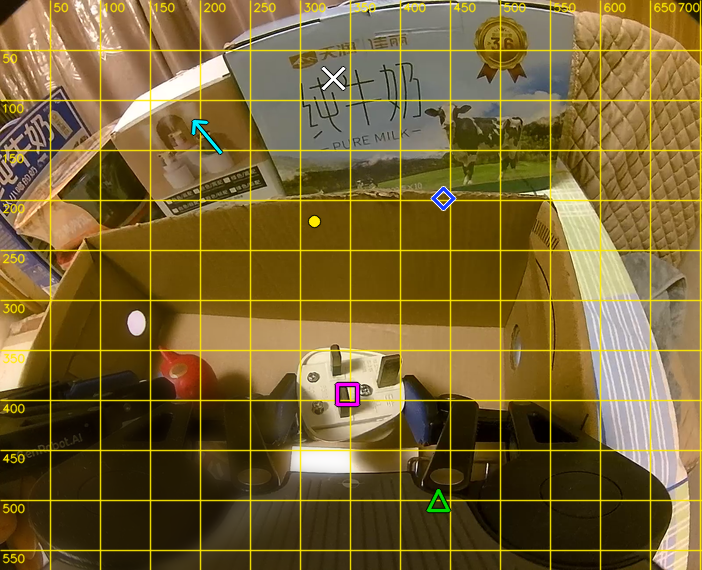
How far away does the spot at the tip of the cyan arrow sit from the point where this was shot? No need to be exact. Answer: about 21 cm
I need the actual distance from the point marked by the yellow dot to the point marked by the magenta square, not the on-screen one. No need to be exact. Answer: about 9 cm
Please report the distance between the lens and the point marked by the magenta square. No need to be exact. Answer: about 12 cm
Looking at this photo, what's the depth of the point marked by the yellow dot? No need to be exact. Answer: about 17 cm
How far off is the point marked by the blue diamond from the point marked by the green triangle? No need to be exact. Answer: about 12 cm
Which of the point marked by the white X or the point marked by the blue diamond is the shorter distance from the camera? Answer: the point marked by the blue diamond
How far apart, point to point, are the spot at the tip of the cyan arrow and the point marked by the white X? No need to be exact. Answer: about 12 cm
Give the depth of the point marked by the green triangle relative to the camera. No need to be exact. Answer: about 5 cm
